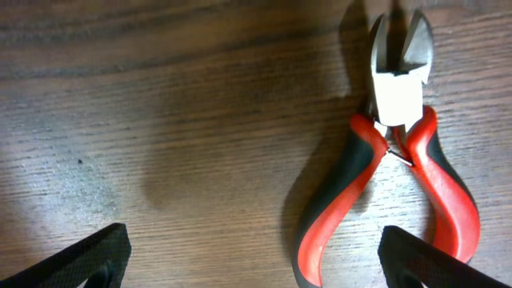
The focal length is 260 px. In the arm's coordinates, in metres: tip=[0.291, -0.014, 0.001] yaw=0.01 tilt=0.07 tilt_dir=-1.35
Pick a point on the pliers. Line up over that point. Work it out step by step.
Pliers: pixel (394, 152)
Going straight down, the gripper lands at: (252, 213)
Offset right in the image ≈ 0.046 m
Offset up in the image ≈ 0.033 m
Image right, in the arm's axes = (cos(yaw), sin(yaw)) = (cos(0.01), sin(0.01)) = (1.000, 0.010)
Image up, in the arm's axes = (-sin(yaw), cos(yaw)) = (-0.010, 1.000)
Move = offset right × image right + offset up × image up = 0.046 × (1.000, 0.010) + 0.033 × (-0.010, 1.000) = (0.046, 0.033) m
New position = tip + move = (0.291, -0.014) + (0.046, 0.033) = (0.337, 0.019) m
Length of the move = √(0.046² + 0.033²) = 0.057 m
Lined up before the move (within 0.02 m)? 0.057 ≥ 0.02, so no
